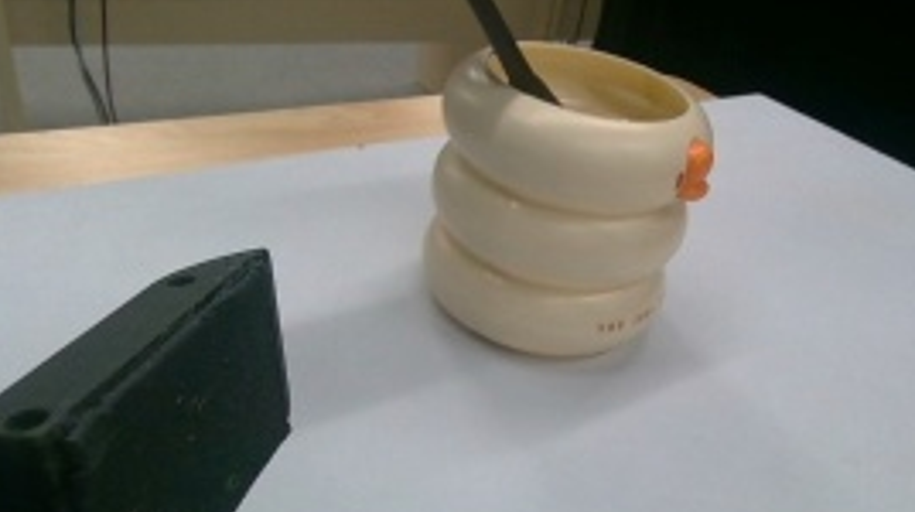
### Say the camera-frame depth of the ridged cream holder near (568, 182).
It's about 24.8 cm away.

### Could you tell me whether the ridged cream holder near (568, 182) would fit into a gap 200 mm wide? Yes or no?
Yes.

